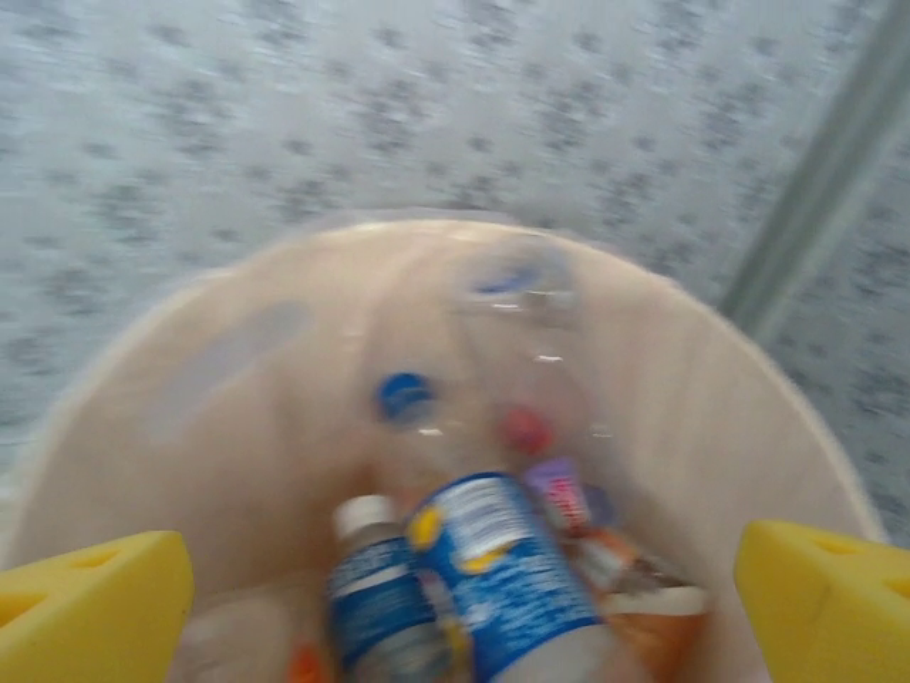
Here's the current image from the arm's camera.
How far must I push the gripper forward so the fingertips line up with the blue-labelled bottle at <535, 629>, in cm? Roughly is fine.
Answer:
6
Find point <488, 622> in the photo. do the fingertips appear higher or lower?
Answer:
higher
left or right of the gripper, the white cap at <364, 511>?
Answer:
left
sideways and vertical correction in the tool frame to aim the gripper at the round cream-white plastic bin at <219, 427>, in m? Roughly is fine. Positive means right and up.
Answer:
(-0.11, -0.07)
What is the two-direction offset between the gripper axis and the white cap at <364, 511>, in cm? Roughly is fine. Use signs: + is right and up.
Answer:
(-5, -14)
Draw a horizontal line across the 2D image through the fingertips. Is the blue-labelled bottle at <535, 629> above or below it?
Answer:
below
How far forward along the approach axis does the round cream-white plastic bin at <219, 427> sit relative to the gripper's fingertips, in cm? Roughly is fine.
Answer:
15
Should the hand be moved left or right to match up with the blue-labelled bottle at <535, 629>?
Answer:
right
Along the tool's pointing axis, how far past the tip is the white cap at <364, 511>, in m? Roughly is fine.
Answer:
0.17
